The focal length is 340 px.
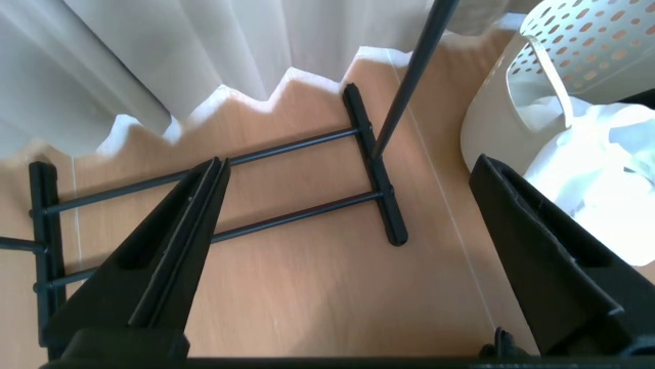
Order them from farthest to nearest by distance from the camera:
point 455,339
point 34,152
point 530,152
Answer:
point 34,152 → point 455,339 → point 530,152

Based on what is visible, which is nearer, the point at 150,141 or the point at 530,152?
the point at 530,152

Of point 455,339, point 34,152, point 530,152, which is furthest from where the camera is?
point 34,152

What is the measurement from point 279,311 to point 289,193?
256mm

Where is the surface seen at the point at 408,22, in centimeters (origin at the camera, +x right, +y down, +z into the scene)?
(19.0, -37.3, 76.3)

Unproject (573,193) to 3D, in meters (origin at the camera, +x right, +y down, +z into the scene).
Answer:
(0.338, 0.011, 0.453)

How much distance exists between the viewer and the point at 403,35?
0.81m

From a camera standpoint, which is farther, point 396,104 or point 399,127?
point 399,127

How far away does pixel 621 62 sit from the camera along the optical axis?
0.68 metres

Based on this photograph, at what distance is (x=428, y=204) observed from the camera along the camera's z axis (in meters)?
0.77

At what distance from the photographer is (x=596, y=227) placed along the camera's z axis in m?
0.45

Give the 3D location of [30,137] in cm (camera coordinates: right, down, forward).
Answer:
(-68.4, -10.9, 76.6)

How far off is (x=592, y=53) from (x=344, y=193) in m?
0.60

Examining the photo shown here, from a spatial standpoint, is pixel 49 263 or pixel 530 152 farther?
pixel 49 263

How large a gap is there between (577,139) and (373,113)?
1.536 feet

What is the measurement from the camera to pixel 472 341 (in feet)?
2.23

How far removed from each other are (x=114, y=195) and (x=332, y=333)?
22.57 inches

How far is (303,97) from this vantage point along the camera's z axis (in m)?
0.85

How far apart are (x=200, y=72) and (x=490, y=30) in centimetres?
76.7

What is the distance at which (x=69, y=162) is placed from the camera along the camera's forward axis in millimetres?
791

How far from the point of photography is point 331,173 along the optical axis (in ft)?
2.59

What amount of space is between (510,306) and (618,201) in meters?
0.35

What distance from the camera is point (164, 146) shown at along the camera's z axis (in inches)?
31.74
